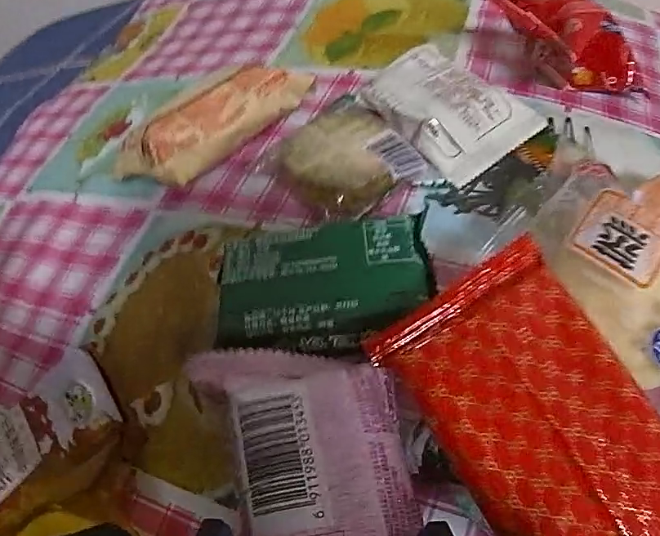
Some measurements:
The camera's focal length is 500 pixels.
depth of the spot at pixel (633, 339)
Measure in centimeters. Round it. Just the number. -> 12
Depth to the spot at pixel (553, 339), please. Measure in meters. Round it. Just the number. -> 0.12
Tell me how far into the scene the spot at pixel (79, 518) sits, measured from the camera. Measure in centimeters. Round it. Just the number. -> 14
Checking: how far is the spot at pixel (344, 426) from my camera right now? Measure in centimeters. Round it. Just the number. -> 12
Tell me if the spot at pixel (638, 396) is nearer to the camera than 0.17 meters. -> yes
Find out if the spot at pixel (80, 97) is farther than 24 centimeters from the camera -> yes
